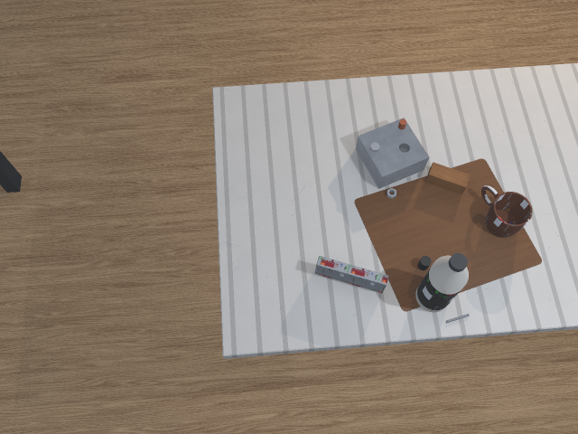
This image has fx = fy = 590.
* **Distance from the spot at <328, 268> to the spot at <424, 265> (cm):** 19.8
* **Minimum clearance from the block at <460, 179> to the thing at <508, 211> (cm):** 3.0
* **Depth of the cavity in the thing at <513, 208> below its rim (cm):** 7.0
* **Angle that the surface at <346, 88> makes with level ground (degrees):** 0
